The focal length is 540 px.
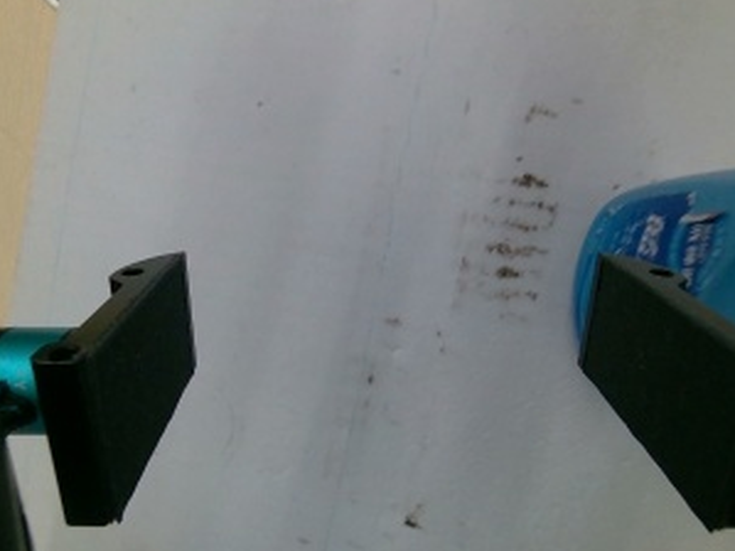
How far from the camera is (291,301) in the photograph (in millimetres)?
276

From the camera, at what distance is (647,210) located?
0.195m

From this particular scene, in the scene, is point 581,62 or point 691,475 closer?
point 691,475

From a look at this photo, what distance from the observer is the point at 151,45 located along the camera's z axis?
0.278 meters

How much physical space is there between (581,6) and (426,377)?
19.3cm

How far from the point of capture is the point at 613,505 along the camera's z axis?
26.4cm

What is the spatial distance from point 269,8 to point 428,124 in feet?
0.336

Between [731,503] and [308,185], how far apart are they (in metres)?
0.227

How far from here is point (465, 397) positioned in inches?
10.56

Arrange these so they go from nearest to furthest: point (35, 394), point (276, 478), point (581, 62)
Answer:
point (35, 394) → point (581, 62) → point (276, 478)

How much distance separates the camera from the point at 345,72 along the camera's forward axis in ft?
0.880

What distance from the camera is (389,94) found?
10.49 inches

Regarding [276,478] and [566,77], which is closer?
[566,77]

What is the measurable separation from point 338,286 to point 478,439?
10.3cm

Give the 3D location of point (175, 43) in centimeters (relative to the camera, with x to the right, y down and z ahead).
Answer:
(-10.2, -12.3, 27.7)

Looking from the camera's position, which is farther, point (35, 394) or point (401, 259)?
point (401, 259)

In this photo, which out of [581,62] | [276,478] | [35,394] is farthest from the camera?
[276,478]

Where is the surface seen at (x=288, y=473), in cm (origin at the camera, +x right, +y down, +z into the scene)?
(-4.2, 10.4, 27.9)

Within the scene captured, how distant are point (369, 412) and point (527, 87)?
0.178 metres

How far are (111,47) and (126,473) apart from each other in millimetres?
274

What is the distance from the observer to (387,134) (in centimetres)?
26.7

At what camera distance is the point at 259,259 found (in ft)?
0.907

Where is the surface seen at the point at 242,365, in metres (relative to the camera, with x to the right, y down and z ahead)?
(-0.066, 0.047, 0.279)
